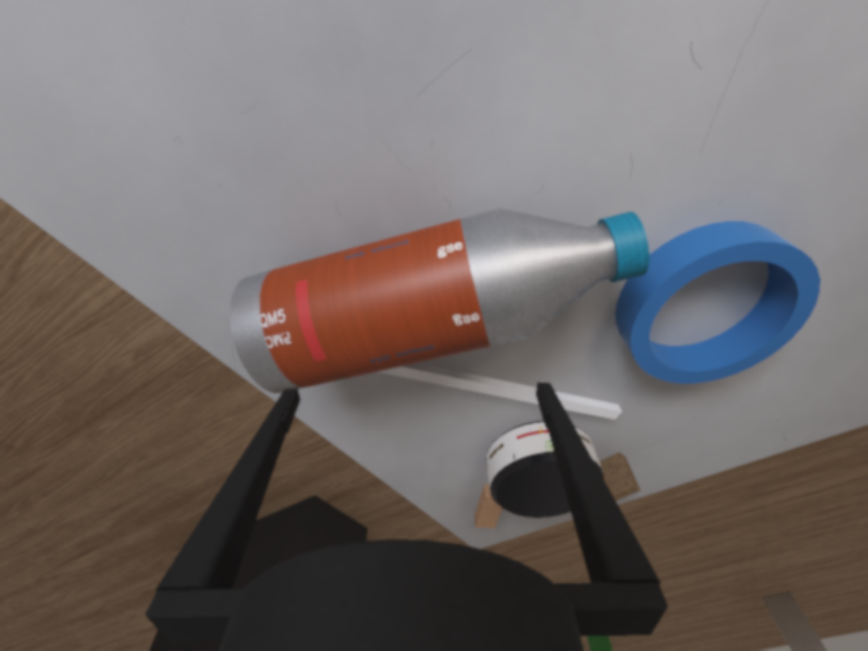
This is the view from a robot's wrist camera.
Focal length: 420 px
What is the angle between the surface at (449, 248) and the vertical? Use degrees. ~25°
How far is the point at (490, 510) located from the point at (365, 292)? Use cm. ~27.3 centimeters
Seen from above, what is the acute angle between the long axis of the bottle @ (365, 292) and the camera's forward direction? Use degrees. ~76°
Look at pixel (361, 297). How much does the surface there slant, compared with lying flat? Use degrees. ~43°
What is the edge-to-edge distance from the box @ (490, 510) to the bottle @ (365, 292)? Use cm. ~19.3 centimeters
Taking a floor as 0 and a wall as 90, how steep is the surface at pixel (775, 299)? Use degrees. ~90°
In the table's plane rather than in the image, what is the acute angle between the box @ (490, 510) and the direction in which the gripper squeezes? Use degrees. ~83°
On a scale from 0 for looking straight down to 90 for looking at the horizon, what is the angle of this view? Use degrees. ~38°
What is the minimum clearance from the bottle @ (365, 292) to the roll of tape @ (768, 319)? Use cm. ~2.5 centimeters
